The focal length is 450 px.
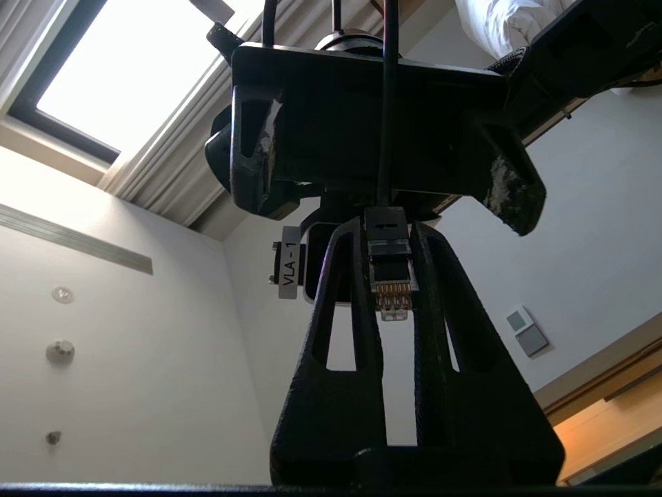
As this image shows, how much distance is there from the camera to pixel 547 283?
160.0 centimetres

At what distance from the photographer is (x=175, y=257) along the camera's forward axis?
2542 millimetres

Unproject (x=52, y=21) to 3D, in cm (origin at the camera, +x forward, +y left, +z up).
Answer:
(194.0, 117.8, 96.2)

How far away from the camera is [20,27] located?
1.915m

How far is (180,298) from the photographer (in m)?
2.342

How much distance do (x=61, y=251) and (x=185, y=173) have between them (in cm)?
83.7

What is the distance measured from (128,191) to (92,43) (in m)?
0.763

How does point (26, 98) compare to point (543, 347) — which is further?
point (26, 98)

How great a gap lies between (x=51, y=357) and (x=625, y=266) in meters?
2.039

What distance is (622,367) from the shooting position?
142.6 centimetres

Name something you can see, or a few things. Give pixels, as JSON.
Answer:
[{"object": "plug", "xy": [391, 290]}]

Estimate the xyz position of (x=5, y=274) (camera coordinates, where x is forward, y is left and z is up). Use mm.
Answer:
(1728, 1226, -98)

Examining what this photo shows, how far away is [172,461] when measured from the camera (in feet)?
5.524

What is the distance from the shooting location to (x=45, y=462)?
1.392 m

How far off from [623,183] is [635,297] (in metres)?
0.431

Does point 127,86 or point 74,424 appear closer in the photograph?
point 74,424

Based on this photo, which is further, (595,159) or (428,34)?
(428,34)

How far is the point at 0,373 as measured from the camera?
1.474m
